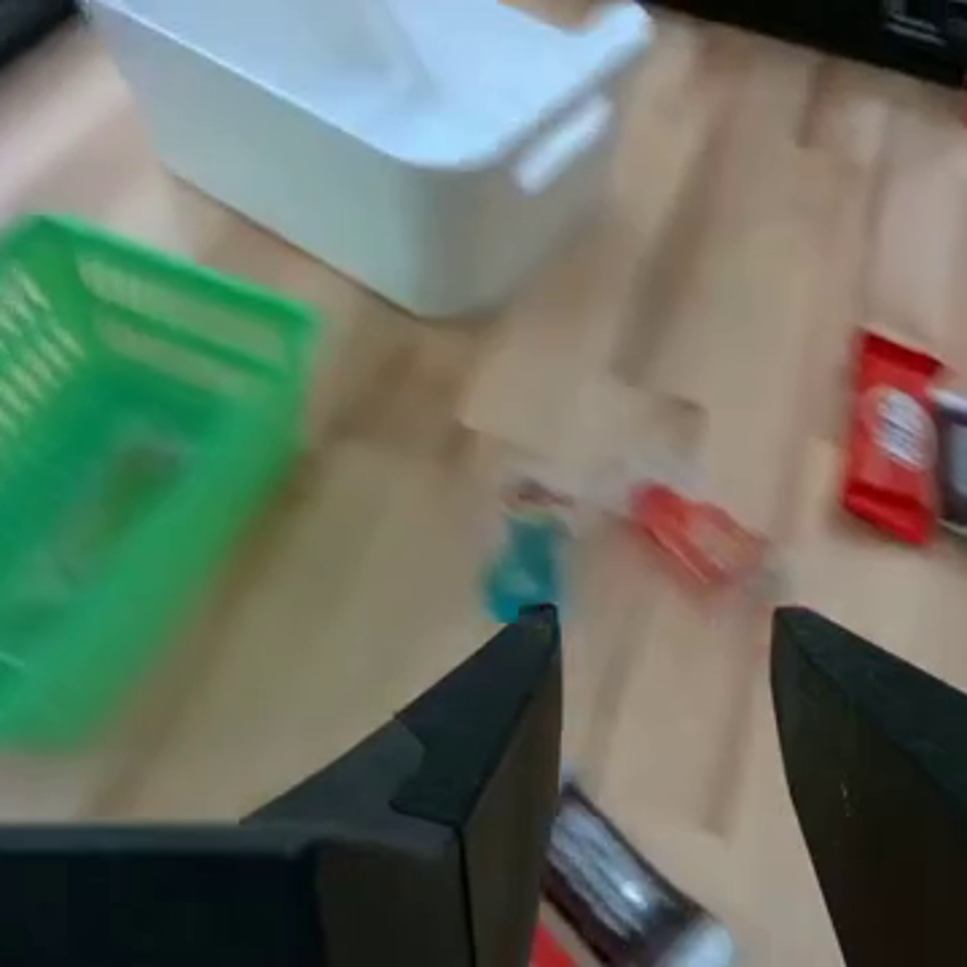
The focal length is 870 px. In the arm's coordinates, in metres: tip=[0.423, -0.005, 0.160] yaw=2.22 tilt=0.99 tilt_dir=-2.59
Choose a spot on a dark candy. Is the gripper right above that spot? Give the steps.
Dark candy: at (624, 901)
Spot straight below the gripper: (555, 898)
Offset right in the picture ~ 0.019 m
Offset up in the picture ~ 0.000 m
Picture right, in the arm's axes = (cos(yaw), sin(yaw)) = (cos(2.22), sin(2.22)) = (-0.605, 0.797)
Picture up, in the arm's axes = (-sin(yaw), cos(yaw)) = (-0.797, -0.605)
Move = offset right * picture right + offset up * picture up = 0.019 * (-0.605, 0.797) + 0.000 * (-0.797, -0.605) = (-0.011, 0.015) m
Goal = tip + move = (0.423, -0.005) + (-0.011, 0.015) = (0.412, 0.010) m
Length of the move = sqrt((-0.011)**2 + 0.015**2) = 0.019 m
Lined up (within 0.02 m)? 0.019 < 0.02, so yes
